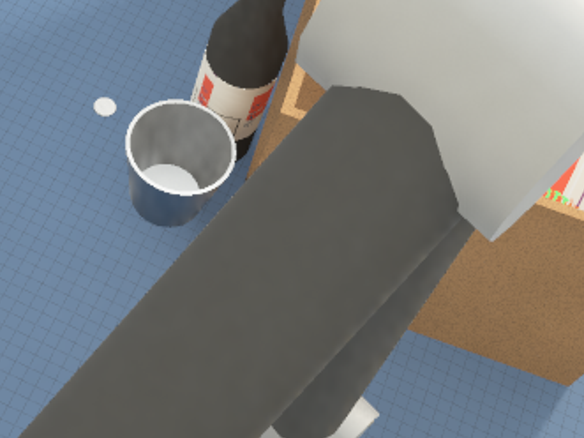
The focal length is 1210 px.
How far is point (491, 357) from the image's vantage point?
0.989 m

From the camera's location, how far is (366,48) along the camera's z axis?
1.041 feet

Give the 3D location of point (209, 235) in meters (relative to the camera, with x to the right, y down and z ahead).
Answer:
(-0.023, 0.005, 0.337)

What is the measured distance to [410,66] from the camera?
1.025 ft

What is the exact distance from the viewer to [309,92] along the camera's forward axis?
3.520 ft

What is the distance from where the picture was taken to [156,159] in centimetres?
99.3

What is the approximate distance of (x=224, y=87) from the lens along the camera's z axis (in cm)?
92.2

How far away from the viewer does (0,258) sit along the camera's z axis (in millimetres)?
929

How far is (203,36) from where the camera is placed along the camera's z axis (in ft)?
3.539

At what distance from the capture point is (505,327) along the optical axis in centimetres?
94.4
